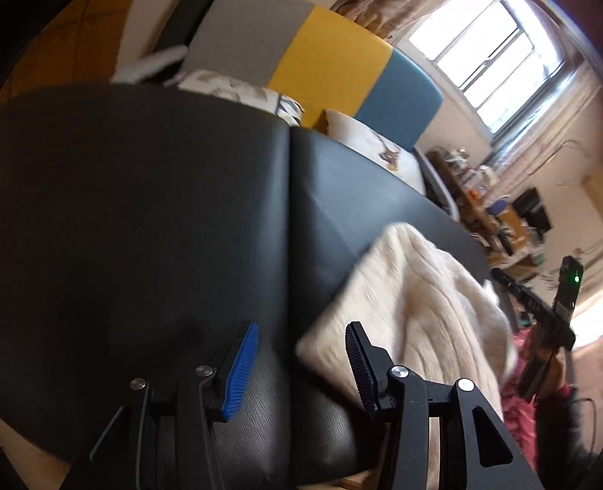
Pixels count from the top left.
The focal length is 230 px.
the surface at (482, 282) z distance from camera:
0.532 m
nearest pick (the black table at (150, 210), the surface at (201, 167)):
the black table at (150, 210)
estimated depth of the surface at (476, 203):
1.114 m
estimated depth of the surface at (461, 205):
1.103 m
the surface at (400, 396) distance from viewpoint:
0.067 m
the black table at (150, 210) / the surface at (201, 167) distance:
0.090 m
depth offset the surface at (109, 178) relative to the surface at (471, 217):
-1.041 m
